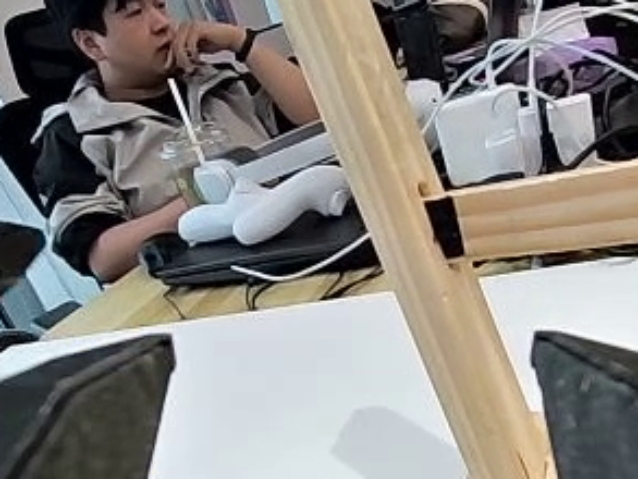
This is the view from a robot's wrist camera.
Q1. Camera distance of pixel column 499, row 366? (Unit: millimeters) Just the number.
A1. 229

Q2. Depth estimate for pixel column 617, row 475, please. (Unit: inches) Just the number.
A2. 2.8

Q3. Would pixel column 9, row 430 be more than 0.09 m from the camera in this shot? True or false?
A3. false

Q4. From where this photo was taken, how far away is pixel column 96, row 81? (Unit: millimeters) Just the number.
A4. 1265

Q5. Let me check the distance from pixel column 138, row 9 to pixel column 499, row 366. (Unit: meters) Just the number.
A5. 1.135

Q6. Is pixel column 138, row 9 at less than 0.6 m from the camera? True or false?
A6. false

